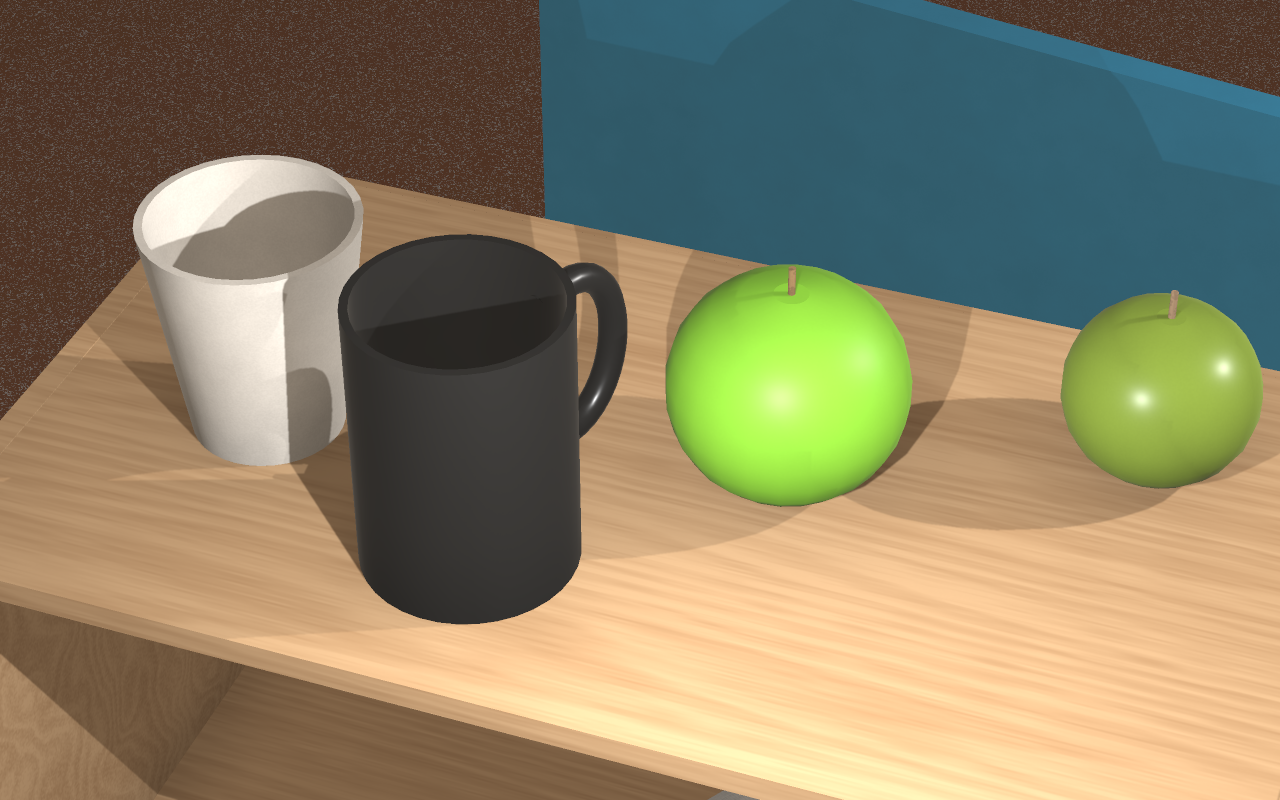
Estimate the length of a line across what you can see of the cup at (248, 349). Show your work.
Real span ≈ 10.7 cm
Endpoints: (248, 155), (248, 464)
Span in pixels = 464 − 155 = 309 px
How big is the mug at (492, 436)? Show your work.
Real span ≈ 12.4 cm
Endpoints: (475, 235), (508, 617)
Span in pixels = √((508 − 475)² + (617 − 235)²) = 383 px
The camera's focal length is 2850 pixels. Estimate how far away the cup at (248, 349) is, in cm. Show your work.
Distance = focal length × real span / span in pixels = 2850 × 10.7 / 309 = 98.7 cm
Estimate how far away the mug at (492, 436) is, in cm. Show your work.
Distance = focal length × real span / span in pixels = 2850 × 12.4 / 383 = 92.3 cm
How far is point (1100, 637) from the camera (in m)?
0.920
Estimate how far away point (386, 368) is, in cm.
86.8
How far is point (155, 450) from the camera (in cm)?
99.6
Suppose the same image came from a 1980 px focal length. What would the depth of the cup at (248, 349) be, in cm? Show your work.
Distance = focal length × real span / span in pixels = 1980 × 10.7 / 309 = 68.6 cm
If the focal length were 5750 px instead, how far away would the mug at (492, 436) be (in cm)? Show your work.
Distance = focal length × real span / span in pixels = 5750 × 12.4 / 383 = 186.2 cm
